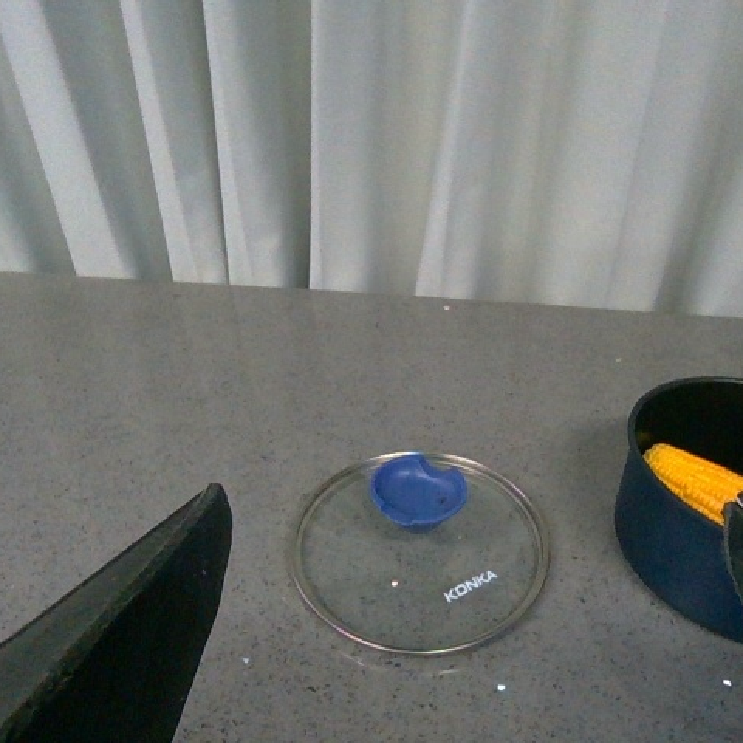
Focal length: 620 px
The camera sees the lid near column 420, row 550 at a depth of 16.0 in.
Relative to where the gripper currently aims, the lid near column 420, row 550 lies 0.2 in left and 9.0 in down.
